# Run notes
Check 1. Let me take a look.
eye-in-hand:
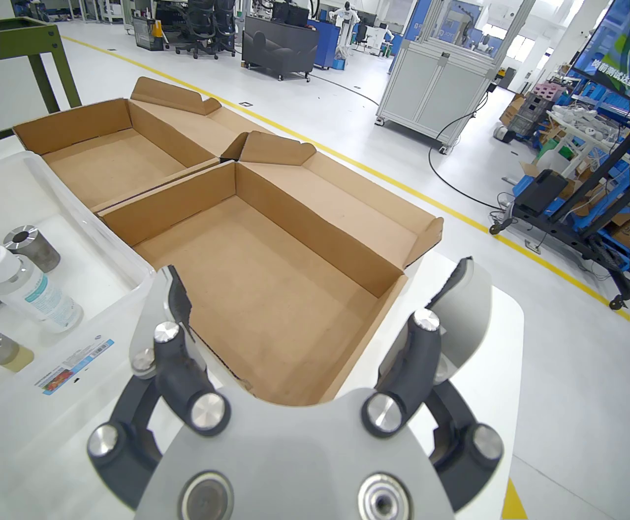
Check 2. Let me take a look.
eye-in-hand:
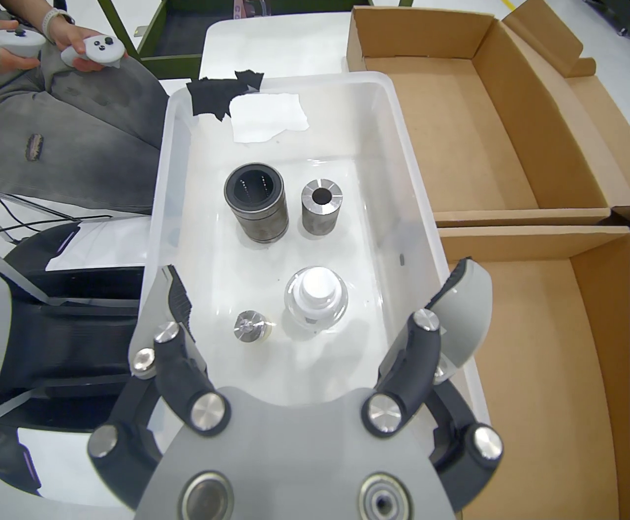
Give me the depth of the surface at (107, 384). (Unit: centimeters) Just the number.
47.1
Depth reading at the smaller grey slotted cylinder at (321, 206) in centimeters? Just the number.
21.3
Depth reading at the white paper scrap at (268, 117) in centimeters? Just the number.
23.1
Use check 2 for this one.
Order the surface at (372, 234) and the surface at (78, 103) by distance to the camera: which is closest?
surface at (372, 234)
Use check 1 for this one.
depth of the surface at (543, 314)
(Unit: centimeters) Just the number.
123.4
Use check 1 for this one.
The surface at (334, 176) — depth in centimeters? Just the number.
54.3
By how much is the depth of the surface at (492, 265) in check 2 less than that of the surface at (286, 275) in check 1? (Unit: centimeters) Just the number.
10.5
